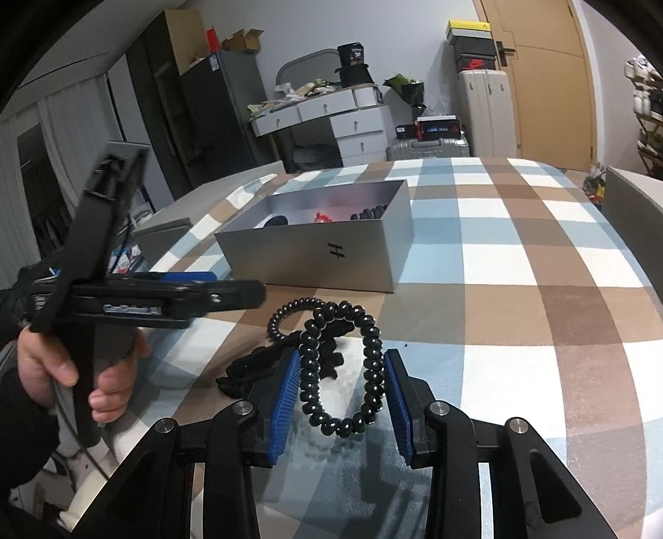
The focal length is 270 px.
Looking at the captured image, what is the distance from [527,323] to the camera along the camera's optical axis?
14.7 cm

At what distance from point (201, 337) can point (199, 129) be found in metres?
2.345

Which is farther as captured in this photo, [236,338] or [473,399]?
[236,338]

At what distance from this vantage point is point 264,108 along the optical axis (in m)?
1.791

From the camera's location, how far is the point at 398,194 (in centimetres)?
21.9

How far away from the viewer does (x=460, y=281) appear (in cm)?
20.2

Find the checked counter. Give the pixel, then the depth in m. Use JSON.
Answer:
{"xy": [532, 288], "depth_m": 0.171}

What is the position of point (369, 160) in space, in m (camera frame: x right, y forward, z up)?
(0.249, 1.709, 0.737)

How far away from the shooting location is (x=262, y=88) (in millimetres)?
1961

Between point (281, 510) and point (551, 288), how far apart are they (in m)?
0.240

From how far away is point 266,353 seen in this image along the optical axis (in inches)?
6.85

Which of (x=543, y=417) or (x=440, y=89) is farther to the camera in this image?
(x=440, y=89)

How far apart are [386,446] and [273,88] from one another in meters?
2.577

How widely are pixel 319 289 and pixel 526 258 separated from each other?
0.195m

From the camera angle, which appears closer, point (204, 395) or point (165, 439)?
point (165, 439)

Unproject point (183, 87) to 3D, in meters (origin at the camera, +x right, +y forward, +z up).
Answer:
(-1.279, 1.675, 1.579)

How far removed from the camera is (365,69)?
4.621 ft

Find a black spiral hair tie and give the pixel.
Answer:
(341,367)

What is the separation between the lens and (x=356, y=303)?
216 millimetres

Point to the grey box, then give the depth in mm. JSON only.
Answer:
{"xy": [317, 253], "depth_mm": 222}
